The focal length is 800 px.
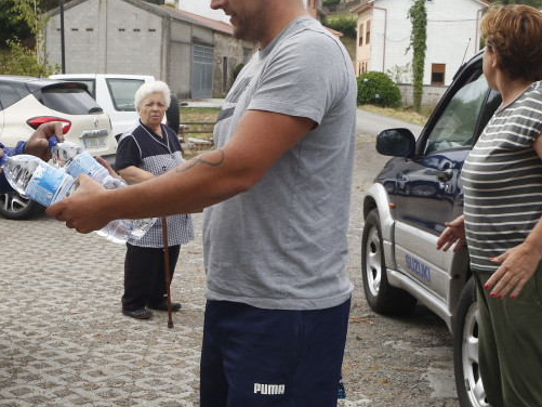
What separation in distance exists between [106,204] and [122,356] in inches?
136

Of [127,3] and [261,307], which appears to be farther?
[127,3]

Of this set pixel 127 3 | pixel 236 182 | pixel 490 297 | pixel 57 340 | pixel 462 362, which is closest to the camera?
pixel 236 182

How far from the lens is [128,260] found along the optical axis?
6.58 metres

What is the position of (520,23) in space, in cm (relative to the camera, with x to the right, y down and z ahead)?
(91, -66, 305)

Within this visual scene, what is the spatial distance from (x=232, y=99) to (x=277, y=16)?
327 mm

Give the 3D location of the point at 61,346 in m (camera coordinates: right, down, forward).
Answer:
(-1.50, 1.02, 5.63)

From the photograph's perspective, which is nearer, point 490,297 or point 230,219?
point 230,219

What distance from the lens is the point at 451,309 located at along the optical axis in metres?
4.55

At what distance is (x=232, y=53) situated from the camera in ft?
163

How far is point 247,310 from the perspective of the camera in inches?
93.3

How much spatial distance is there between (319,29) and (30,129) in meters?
8.98

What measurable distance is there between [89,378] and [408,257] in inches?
89.5

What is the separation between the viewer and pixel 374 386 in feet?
16.8

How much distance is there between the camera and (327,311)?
7.95ft

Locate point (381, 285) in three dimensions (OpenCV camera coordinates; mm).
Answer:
(871, 650, 6541)

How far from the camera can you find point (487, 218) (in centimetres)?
314

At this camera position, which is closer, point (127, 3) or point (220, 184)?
point (220, 184)

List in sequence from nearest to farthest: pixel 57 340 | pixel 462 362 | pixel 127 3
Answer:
pixel 462 362
pixel 57 340
pixel 127 3

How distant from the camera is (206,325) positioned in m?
2.56

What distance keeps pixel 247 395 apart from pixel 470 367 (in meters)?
2.22

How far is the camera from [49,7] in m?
50.4

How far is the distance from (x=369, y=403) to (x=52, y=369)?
2.03 metres
